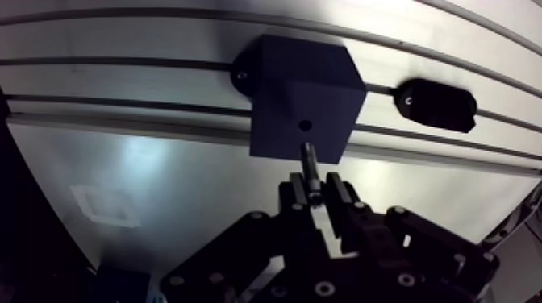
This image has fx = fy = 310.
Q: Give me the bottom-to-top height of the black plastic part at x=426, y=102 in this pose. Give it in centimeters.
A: 3.5 cm
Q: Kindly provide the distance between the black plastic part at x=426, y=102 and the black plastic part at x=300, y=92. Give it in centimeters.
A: 14.4 cm
